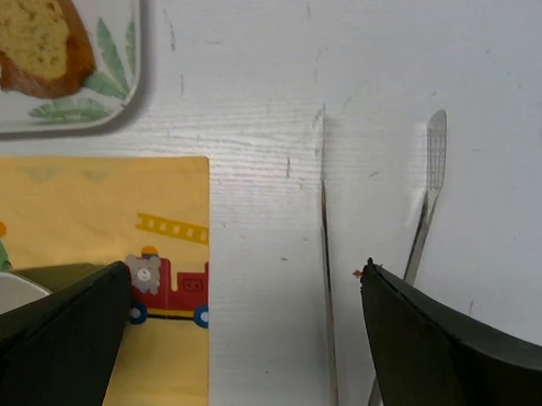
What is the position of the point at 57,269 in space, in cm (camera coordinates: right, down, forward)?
(-16.5, 5.2, 32.4)

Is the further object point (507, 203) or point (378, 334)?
point (507, 203)

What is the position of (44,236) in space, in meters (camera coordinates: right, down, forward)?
(-0.179, 0.027, 0.333)

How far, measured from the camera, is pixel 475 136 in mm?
320

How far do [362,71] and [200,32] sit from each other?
127 millimetres

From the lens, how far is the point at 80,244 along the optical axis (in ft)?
1.086

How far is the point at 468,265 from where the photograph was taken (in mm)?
315

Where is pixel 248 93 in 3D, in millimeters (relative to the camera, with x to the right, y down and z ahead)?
(-18, -83, 331)

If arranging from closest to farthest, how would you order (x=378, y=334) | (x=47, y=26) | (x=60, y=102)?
1. (x=378, y=334)
2. (x=47, y=26)
3. (x=60, y=102)

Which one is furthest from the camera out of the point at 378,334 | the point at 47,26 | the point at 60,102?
the point at 60,102

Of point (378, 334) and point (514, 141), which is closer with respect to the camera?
point (378, 334)

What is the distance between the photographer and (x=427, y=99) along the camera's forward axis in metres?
0.323

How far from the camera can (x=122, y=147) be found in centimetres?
33.4

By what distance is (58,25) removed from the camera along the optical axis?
12.17 inches

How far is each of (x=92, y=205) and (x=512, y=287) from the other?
1.061ft

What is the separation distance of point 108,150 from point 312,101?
16.2 centimetres

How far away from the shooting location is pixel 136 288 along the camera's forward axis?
1.073ft

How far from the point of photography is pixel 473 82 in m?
0.322

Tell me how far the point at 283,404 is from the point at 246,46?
27.4 cm

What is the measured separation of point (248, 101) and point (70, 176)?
0.151m

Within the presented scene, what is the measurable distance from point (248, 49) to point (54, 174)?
18.0 cm

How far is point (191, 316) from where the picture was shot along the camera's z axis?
0.324 metres
